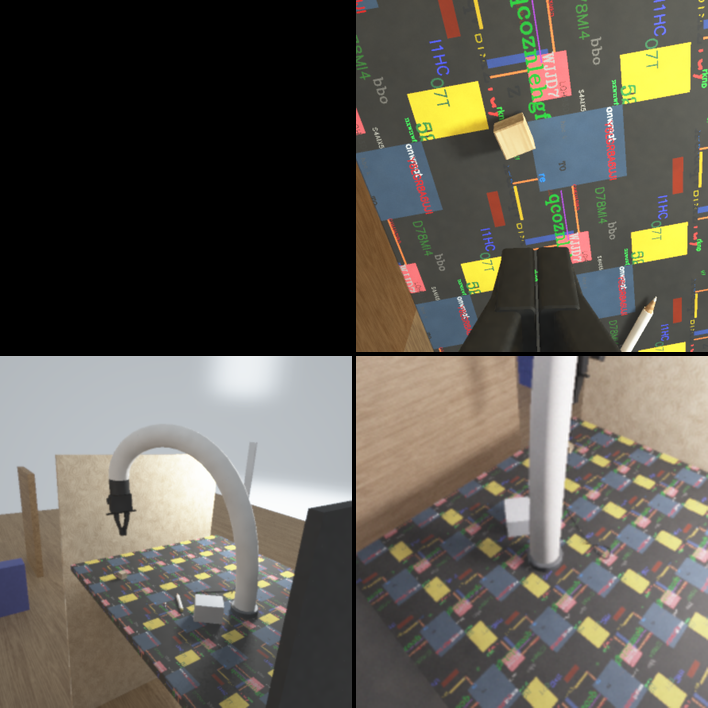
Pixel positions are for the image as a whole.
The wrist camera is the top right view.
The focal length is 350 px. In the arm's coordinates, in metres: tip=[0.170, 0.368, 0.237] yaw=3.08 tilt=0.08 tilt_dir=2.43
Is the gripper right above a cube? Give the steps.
Cube: at (513, 136)
Going straight down, the gripper lands at: (519, 137)
Error right in the picture ≈ -0.004 m
Error up in the picture ≈ 0.001 m
Picture right, in the arm's axes = (cos(yaw), sin(yaw)) = (cos(3.08), sin(3.08)) = (-0.998, 0.062)
Picture up, in the arm's axes = (-sin(yaw), cos(yaw)) = (-0.062, -0.998)
Move = error right * picture right + error up * picture up = -0.004 * (-0.998, 0.062) + 0.001 * (-0.062, -0.998) = (0.004, -0.001) m
Target = tip + move = (0.170, 0.368) + (0.004, -0.001) = (0.174, 0.367) m
Distance to move = sqrt(0.004^2 + (-0.001)^2) = 0.004 m
Lined up (within 0.02 m)? 0.004 < 0.02, so yes
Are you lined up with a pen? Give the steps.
Pen: at (639, 326)
Going straight down, the gripper lands at: (519, 137)
Error right in the picture ≈ 0.119 m
Error up in the picture ≈ -0.225 m
Picture right, in the arm's axes = (cos(yaw), sin(yaw)) = (cos(3.08), sin(3.08)) = (-0.998, 0.062)
Picture up, in the arm's axes = (-sin(yaw), cos(yaw)) = (-0.062, -0.998)
Move = error right * picture right + error up * picture up = 0.119 * (-0.998, 0.062) + (-0.225) * (-0.062, -0.998) = (-0.105, 0.232) m
Target = tip + move = (0.170, 0.368) + (-0.105, 0.232) = (0.065, 0.600) m
Distance to move = sqrt((-0.105)^2 + 0.232^2) = 0.255 m
Lined up (within 0.02 m)? 0.255 >= 0.02, so no
